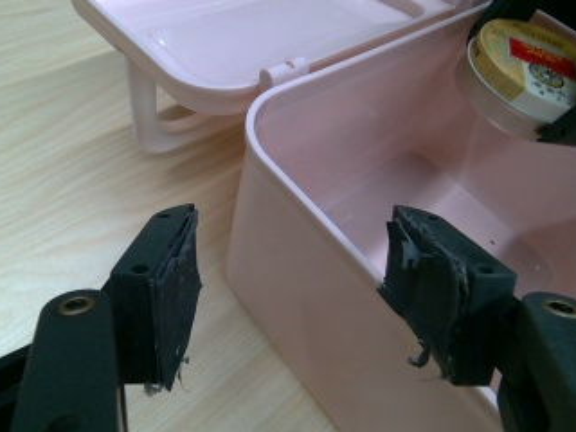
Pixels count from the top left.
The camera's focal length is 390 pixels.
Input: What distance is the tin seen at (524, 72) from the camera at? No need to be exact.
Output: About 19 cm
Input: how much behind the box seen at (285, 224) is the surface at (396, 171)
No need to be exact.
Output: About 17 cm
Input: how far between the tin seen at (524, 72) and the box seen at (285, 224)
No need to be exact.
Output: About 14 cm
Input: Which one's nearer, the surface at (292, 74) or the surface at (121, 180)?
Output: The surface at (292, 74)
Input: Which of the surface at (135, 103) or the surface at (337, 366) is the shorter distance from the camera?
Output: The surface at (337, 366)
